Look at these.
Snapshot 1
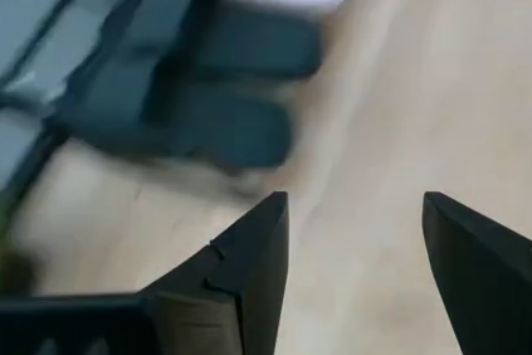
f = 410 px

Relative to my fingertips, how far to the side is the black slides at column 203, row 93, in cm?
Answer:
Left 11.7 centimetres
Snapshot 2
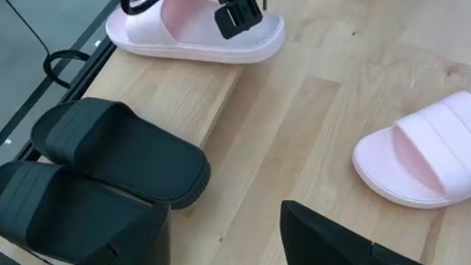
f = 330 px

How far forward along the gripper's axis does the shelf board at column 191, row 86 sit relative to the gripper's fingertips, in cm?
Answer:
34.8 centimetres
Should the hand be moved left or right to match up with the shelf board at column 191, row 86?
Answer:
Left
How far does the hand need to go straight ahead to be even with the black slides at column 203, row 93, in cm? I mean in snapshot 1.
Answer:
26.6 centimetres
